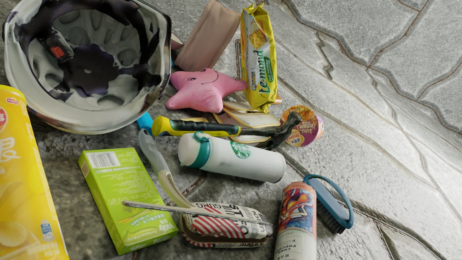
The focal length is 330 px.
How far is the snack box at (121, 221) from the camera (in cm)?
46.6
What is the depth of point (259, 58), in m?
0.770
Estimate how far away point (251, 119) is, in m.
0.794
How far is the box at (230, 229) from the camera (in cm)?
51.5
